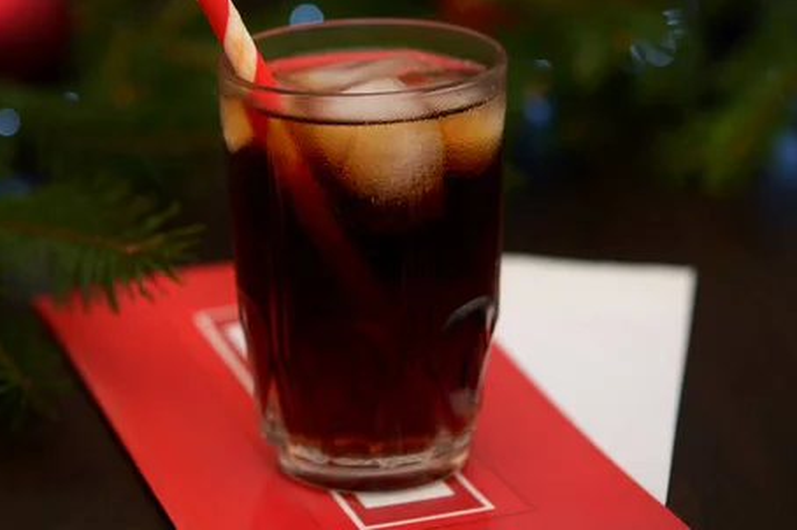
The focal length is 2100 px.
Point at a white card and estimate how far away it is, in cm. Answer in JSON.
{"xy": [604, 351], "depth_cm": 53.4}
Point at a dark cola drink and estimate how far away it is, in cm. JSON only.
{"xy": [369, 258], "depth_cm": 46.0}
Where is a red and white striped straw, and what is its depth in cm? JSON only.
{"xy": [216, 4], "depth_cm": 46.1}
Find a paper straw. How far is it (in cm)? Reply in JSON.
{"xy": [262, 76], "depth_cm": 46.5}
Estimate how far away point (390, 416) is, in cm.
47.5
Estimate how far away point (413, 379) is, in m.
0.474
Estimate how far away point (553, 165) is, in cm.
66.6
